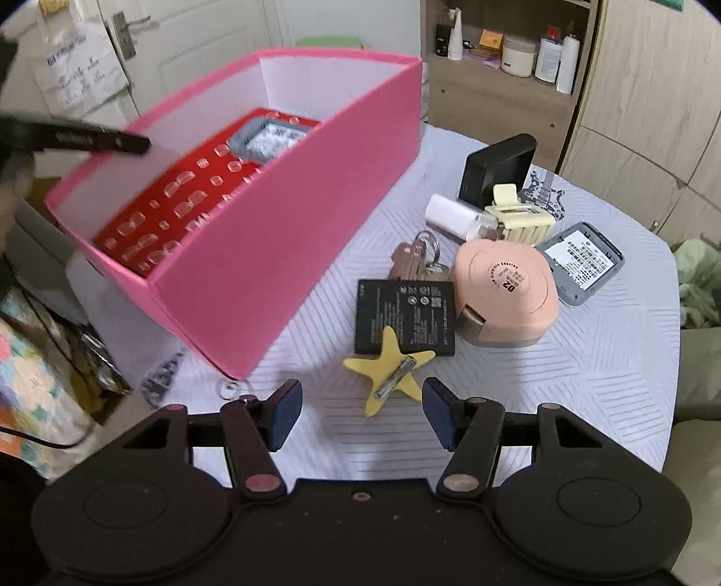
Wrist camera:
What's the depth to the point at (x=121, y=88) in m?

Approx. 0.755 m

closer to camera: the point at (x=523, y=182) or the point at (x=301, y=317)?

The point at (x=301, y=317)

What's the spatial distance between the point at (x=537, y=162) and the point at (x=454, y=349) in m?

Approx. 1.007 m

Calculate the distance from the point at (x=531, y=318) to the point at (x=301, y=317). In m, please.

Approx. 0.154 m

